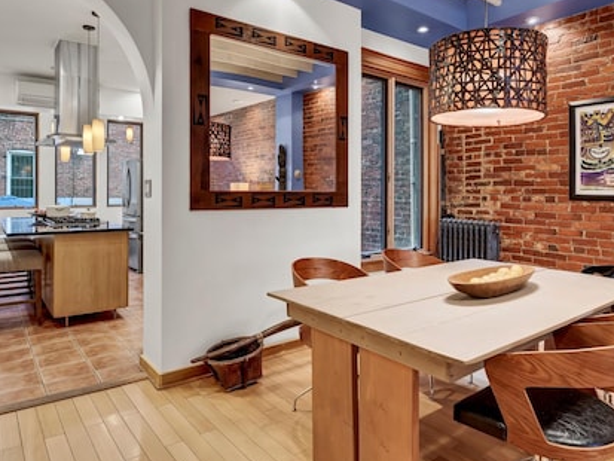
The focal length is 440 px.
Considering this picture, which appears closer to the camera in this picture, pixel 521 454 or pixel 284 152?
pixel 521 454

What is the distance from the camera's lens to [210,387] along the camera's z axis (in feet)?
9.53

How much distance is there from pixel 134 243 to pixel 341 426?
5326 millimetres

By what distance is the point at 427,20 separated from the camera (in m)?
3.78

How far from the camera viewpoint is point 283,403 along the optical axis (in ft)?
8.74

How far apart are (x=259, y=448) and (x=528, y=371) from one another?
1.39 metres

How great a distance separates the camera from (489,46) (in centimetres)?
196

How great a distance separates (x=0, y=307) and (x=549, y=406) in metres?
4.67

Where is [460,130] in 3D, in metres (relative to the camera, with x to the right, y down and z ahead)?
(1.70, -1.11, 4.71)

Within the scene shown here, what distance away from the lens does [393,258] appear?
327cm

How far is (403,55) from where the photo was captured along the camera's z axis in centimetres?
444

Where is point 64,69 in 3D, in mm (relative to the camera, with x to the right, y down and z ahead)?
(-2843, -1915, 5236)

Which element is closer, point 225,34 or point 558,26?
point 225,34

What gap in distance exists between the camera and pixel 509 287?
2.10 m

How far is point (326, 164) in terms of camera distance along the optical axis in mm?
3993

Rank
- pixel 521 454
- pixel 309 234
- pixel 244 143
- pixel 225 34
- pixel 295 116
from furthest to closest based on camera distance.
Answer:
pixel 244 143
pixel 295 116
pixel 309 234
pixel 225 34
pixel 521 454

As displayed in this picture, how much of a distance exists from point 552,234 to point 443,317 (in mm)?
2848

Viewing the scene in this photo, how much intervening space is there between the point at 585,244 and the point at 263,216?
2.82m

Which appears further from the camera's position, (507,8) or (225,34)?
(507,8)

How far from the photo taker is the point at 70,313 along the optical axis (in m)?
4.06

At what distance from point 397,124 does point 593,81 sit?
184cm

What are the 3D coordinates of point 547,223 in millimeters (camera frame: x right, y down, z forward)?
(2270, -68, 4014)

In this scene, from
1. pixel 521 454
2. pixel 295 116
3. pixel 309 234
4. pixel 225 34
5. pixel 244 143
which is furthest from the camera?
pixel 244 143
